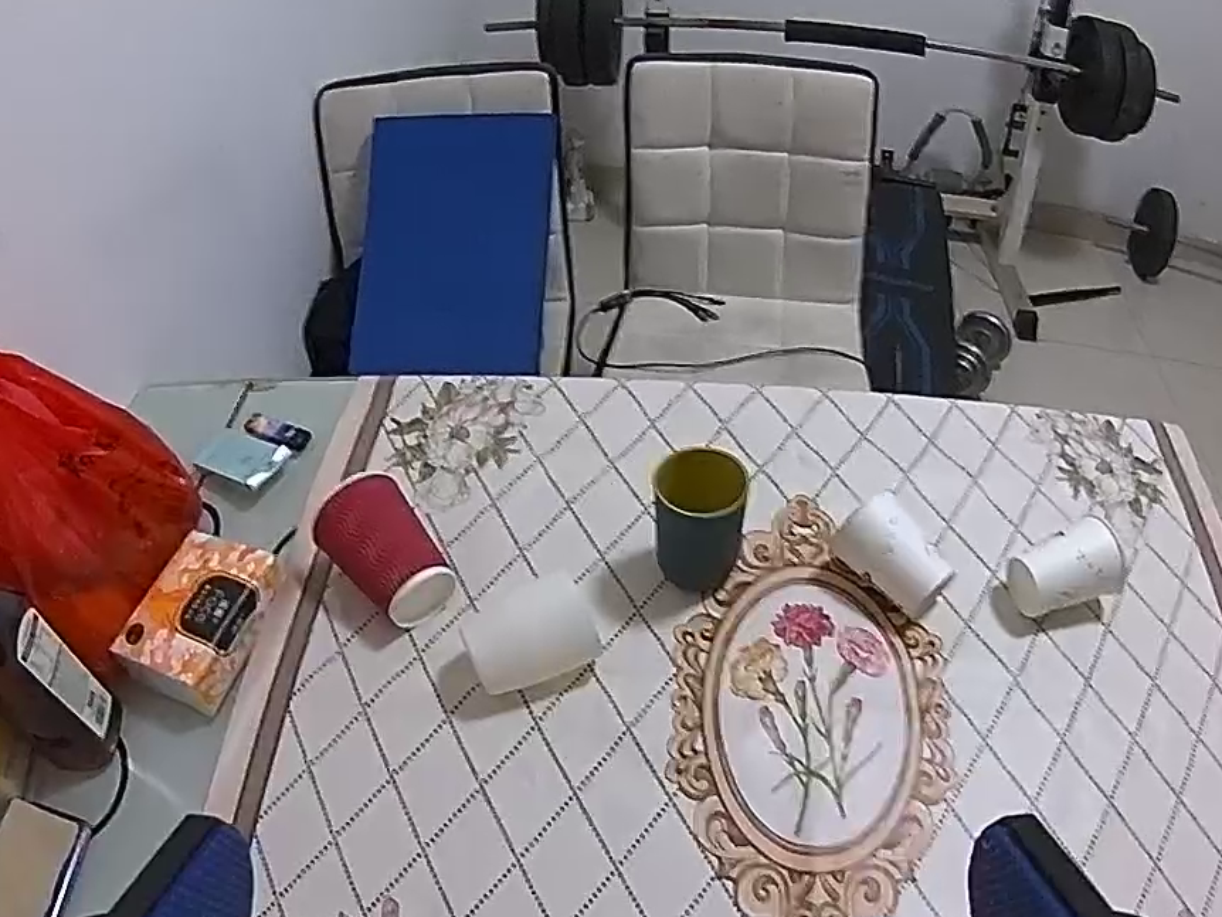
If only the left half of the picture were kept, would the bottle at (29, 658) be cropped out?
no
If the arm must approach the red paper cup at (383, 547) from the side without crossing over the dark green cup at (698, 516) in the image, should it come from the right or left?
left
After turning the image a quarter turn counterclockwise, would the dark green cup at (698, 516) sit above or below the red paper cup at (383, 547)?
above
